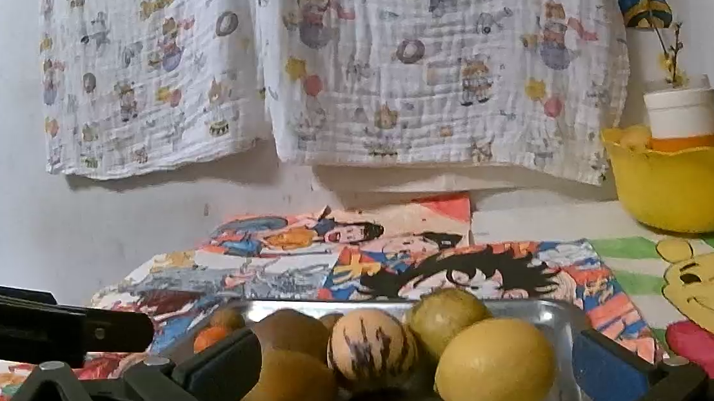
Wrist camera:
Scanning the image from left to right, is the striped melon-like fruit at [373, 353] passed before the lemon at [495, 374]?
Yes

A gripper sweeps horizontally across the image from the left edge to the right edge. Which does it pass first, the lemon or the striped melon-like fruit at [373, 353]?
The striped melon-like fruit

